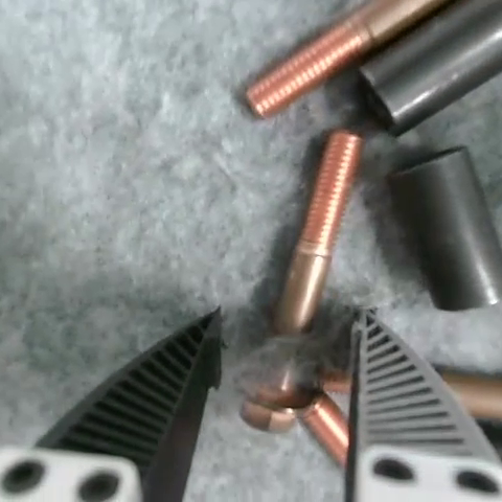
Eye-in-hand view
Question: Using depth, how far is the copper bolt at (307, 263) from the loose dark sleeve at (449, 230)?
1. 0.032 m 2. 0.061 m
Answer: 1

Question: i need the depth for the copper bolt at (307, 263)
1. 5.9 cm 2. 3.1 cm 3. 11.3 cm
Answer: 3

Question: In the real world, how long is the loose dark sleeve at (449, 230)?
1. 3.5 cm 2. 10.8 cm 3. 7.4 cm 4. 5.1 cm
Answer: 1

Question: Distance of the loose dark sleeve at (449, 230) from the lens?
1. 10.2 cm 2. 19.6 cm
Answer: 1

